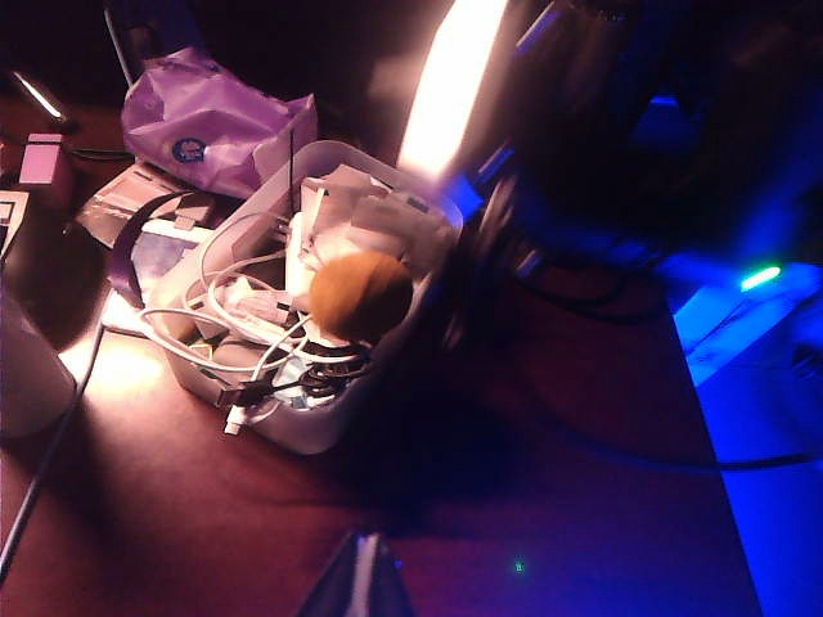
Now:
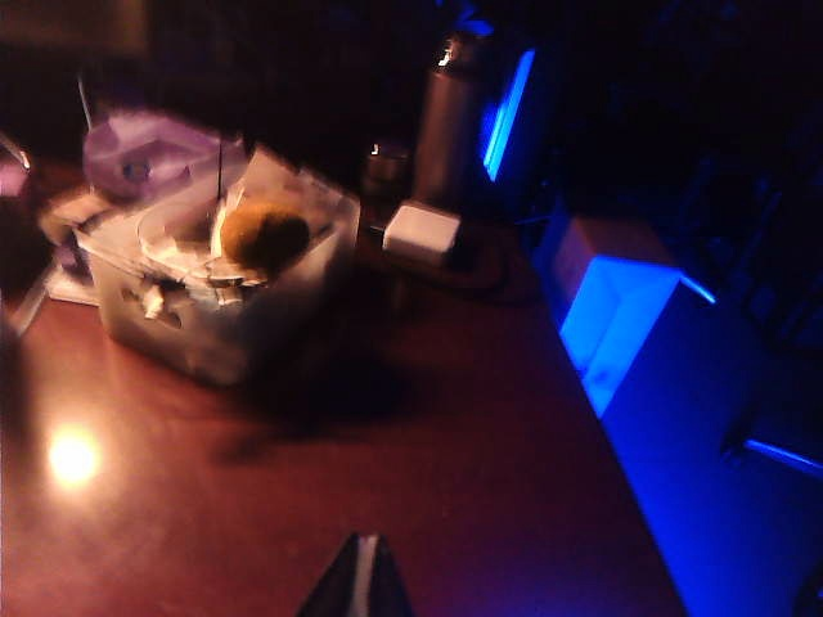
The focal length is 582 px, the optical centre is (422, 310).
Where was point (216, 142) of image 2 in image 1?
[285, 111]
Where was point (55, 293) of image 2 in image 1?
[111, 322]
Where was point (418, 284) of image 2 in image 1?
[521, 291]
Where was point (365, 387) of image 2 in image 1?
[464, 453]
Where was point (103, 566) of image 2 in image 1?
out of view
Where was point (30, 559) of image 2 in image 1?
out of view
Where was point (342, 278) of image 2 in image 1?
[435, 292]
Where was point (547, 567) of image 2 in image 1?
out of view
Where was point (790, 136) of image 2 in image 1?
out of view
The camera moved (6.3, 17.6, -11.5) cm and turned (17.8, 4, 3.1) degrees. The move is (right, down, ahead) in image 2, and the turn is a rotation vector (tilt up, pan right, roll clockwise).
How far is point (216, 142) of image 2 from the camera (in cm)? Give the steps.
In image 1: (285, 111)
Lens distortion: small
Without the rotation = (285, 111) rotated by (-17.8, -4, -3.1) degrees = (244, 306)
Shift in y = 306 - 142 = 164 px
Pixels from centre = 306 - 310 = -4 px
Depth = (focal length * move down - pixels from centre * move ahead) / shift = (582 * 17.6 - (-4) * (-11.5)) / 164 = (10243.2 - 46) / 164 = 10197.2 / 164 = 62.2 cm
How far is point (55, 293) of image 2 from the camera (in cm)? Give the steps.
In image 1: (111, 322)
Lens distortion: small
Without the rotation = (111, 322) rotated by (-17.8, -4, -3.1) degrees = (41, 535)
Shift in y = 535 - 293 = 242 px
Pixels from centre = 535 - 310 = 225 px
Depth = (focal length * move down - pixels from centre * move ahead) / shift = (582 * 17.6 - 225 * (-11.5)) / 242 = (10243.2 - (-2587.5)) / 242 = 12830.7 / 242 = 53.0 cm
